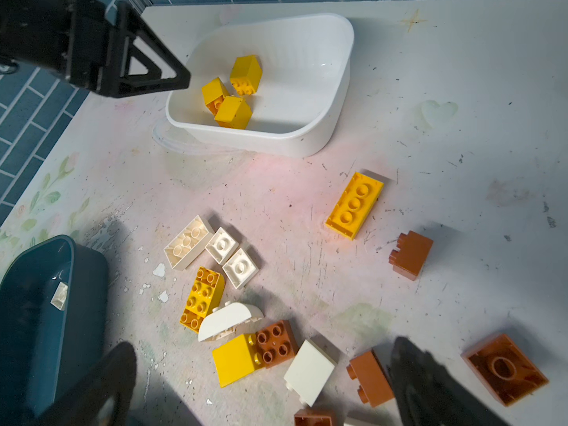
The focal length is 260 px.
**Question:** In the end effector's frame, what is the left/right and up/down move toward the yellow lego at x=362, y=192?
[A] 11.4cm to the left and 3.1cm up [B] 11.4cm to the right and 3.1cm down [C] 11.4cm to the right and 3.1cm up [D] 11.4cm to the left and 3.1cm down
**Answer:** B

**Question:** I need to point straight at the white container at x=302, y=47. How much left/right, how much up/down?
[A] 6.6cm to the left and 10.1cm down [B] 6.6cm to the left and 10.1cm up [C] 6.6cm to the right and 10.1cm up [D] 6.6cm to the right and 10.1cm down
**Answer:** C

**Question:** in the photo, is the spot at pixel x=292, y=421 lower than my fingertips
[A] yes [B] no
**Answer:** A

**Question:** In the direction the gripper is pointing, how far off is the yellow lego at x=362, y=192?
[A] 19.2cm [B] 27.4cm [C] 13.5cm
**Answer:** A

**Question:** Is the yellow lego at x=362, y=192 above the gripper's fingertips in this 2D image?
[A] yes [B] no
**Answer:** A

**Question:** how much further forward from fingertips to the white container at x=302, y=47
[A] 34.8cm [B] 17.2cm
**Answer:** A

